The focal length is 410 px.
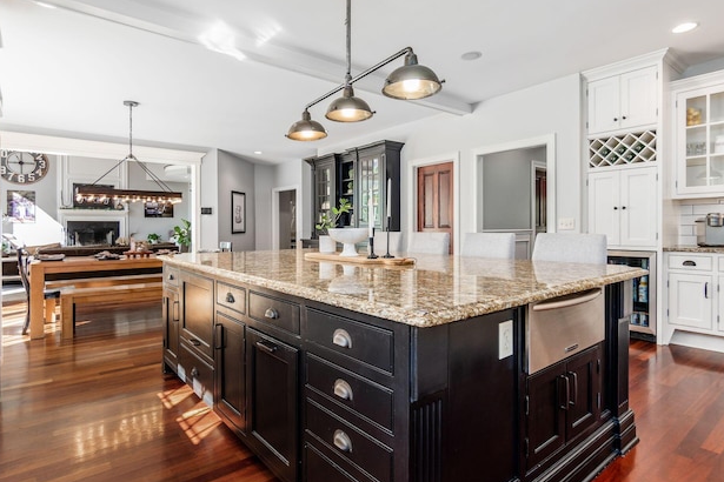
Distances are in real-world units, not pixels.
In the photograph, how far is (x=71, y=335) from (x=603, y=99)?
5.61 m

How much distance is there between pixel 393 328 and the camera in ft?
3.47

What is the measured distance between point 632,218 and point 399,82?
2.82 m

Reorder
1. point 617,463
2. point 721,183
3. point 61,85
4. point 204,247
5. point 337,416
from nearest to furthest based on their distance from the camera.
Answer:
point 337,416, point 617,463, point 721,183, point 61,85, point 204,247

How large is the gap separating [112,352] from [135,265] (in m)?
1.59

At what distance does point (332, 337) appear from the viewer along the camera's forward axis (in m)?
1.27

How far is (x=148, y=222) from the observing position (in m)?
11.0

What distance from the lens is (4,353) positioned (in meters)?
3.49

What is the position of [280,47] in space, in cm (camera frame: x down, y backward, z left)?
(-158, -333, 66)

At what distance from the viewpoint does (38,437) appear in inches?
81.5

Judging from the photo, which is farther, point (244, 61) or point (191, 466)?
point (244, 61)

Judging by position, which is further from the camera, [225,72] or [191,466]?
[225,72]

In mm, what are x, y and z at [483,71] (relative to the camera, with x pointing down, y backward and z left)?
(-1614, -3845, -1151)

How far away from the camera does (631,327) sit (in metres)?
3.73

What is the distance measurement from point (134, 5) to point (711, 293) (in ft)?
15.8

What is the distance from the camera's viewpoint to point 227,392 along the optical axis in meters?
1.99

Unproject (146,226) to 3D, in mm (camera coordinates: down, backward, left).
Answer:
(-394, -10950, 5744)

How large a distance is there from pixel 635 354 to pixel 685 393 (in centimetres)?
83

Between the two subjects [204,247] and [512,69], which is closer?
[512,69]

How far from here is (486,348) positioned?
1.25 m

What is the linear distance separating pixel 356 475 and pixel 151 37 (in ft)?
11.0

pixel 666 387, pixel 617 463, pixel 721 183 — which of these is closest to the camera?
pixel 617 463

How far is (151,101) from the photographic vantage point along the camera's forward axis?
4.66m
